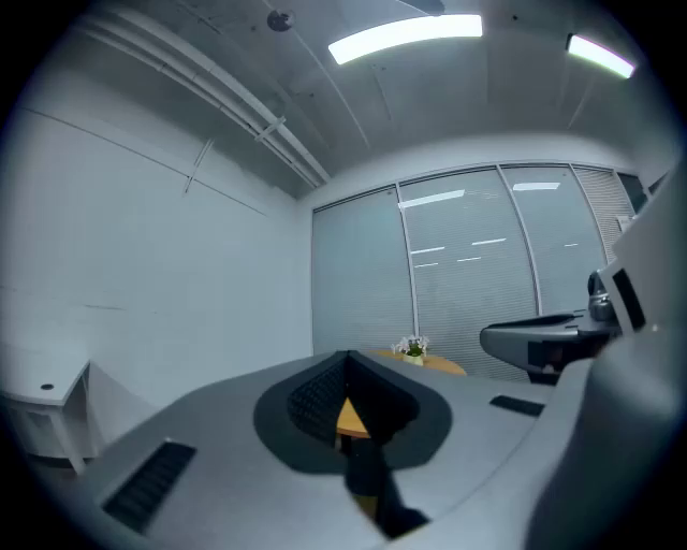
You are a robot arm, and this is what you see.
farther from lens, the spot at pixel 242,330 or the spot at pixel 395,350: the spot at pixel 242,330
the spot at pixel 345,213 observed depth: 1.705 m
depth reading for the spot at pixel 379,347: 1.319 m
direct distance the spot at pixel 492,241–the spot at pixel 465,338: 0.840 m
